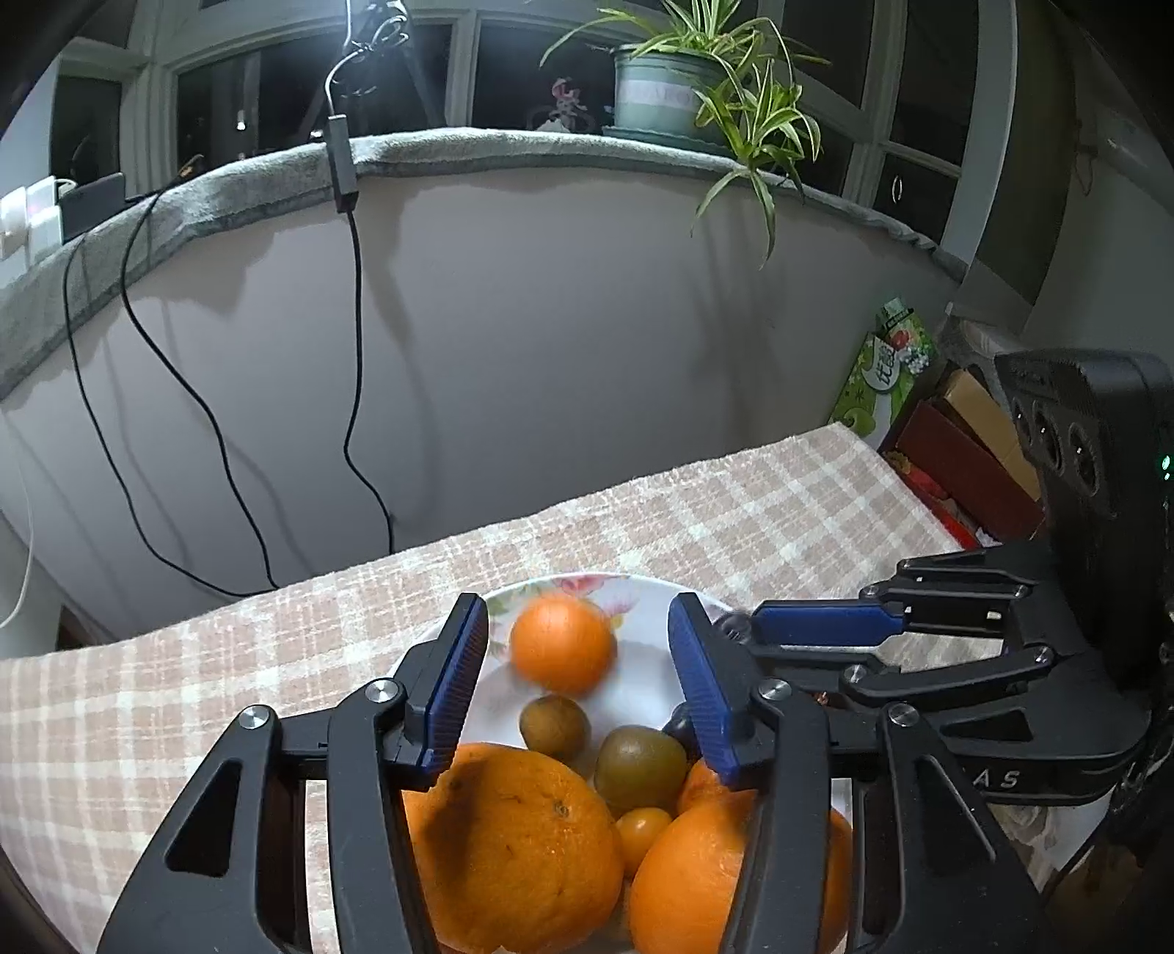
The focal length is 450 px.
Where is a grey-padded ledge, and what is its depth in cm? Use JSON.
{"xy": [263, 187], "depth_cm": 18.3}
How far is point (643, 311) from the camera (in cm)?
41.0
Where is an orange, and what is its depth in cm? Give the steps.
Pixel: (560, 641)
Edges: (517, 619), (610, 667)
Size in pixels = sqrt((610 - 517)**2 + (667 - 619)**2) = 105 px
True size ~ 3.9 cm
Depth = focal length * true size / size in pixels = 450 * 3.9 / 105 = 16.7 cm
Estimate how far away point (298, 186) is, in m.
0.197
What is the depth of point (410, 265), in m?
0.282
